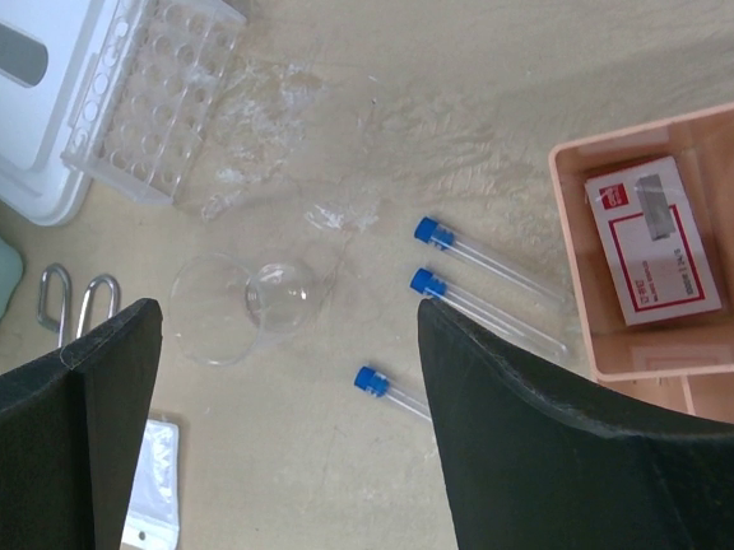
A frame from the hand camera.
The white lid at (0, 3) lands on which side, right or left, if the image is flipped top-to-bottom?
left

Would a small pan to the right move the white lid at (0, 3) closer to the edge of the picture?
yes

